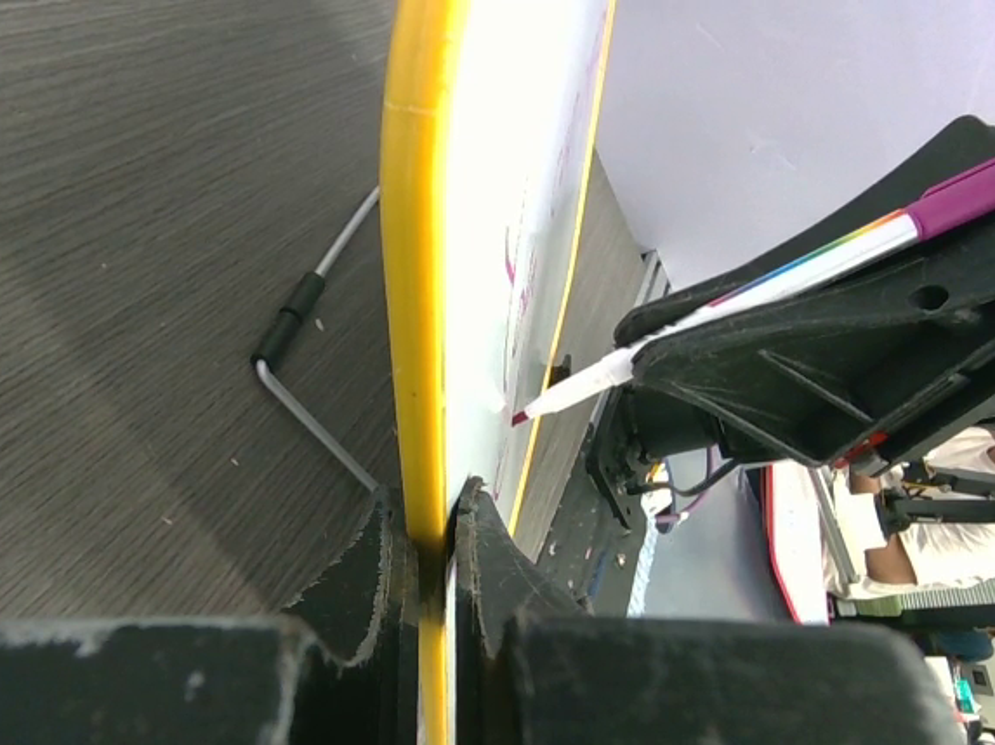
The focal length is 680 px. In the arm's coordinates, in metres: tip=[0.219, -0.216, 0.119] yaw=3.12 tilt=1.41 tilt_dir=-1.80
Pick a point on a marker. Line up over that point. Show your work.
Marker: pixel (969, 195)
Going straight down, the gripper lands at: (159, 572)
Error right in the image ≈ 0.087 m
Error up in the image ≈ 0.085 m
Image right, in the arm's axes = (cos(yaw), sin(yaw)) = (cos(3.12), sin(3.12)) = (-1.000, 0.022)
Image up, in the arm's axes = (-sin(yaw), cos(yaw)) = (-0.022, -1.000)
Move = error right × image right + error up × image up = 0.087 × (-1.000, 0.022) + 0.085 × (-0.022, -1.000) = (-0.089, -0.083) m
Goal = tip + move = (0.219, -0.216) + (-0.089, -0.083) = (0.130, -0.299) m
Length of the move = √((-0.089)² + (-0.083)²) = 0.122 m
Lined up before moving (within 0.02 m)? 0.122 ≥ 0.02, so no
